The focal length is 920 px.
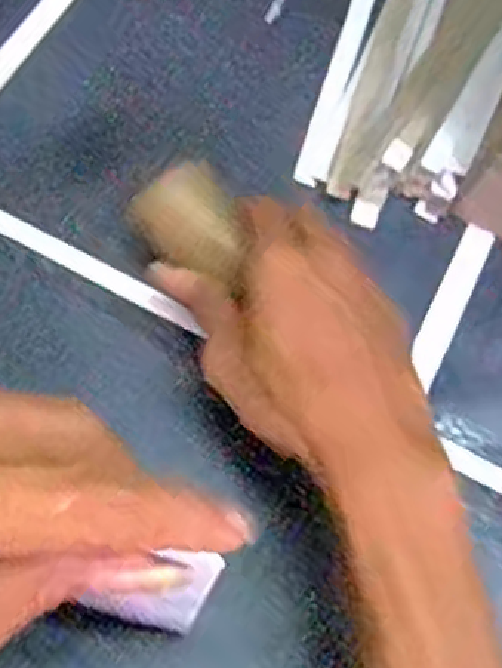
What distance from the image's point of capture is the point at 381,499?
351 mm

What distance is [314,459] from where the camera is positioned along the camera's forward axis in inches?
14.17

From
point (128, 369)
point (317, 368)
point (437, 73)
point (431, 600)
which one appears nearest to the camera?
point (431, 600)

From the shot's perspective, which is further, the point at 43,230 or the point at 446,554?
the point at 43,230

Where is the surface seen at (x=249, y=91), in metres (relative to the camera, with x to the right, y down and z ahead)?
(-0.001, -0.140, 0.519)

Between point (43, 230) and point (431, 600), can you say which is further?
point (43, 230)

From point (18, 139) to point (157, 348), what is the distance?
15.1 cm

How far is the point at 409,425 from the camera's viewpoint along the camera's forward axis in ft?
1.194

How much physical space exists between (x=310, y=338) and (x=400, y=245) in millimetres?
141

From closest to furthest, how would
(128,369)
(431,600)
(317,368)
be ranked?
(431,600), (317,368), (128,369)

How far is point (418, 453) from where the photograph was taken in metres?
0.360

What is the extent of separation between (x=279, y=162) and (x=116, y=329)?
5.23 inches

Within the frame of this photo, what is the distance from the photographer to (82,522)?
18.7 centimetres

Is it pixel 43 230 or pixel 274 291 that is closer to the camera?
pixel 274 291

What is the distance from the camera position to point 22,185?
0.488 m

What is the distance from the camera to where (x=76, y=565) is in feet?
0.708

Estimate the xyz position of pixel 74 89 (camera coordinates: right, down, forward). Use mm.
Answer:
(-102, -141, 514)

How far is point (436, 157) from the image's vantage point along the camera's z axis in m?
0.480

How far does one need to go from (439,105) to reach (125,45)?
0.186 m

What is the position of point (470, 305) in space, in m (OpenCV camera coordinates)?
(0.113, -0.016, 0.485)

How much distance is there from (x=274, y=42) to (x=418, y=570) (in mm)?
325

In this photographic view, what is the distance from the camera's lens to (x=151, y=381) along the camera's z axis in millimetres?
441

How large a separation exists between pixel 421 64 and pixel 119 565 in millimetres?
382
